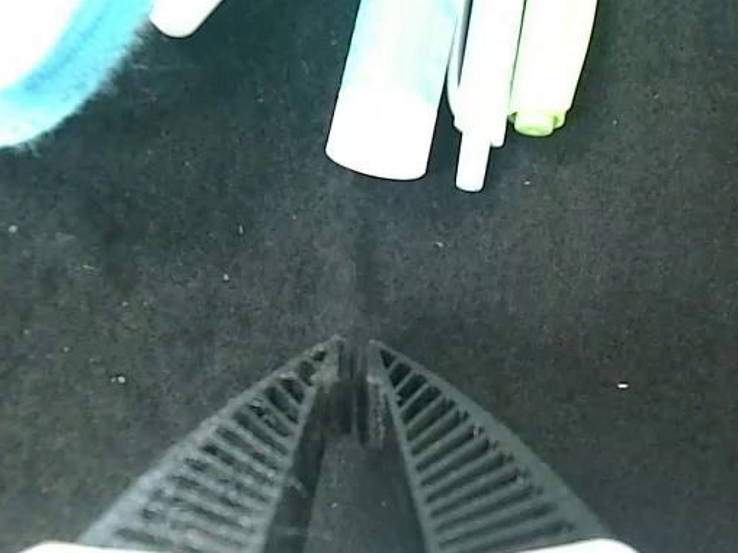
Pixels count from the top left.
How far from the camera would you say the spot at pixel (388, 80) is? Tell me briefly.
Depth: 136 millimeters.

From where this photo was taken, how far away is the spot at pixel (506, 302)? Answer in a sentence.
It's roughly 143 millimeters from the lens.

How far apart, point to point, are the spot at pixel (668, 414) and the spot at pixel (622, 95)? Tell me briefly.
Roughly 71 millimeters in a straight line.

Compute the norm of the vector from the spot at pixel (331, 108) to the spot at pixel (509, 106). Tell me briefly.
Somewhere around 41 millimeters.

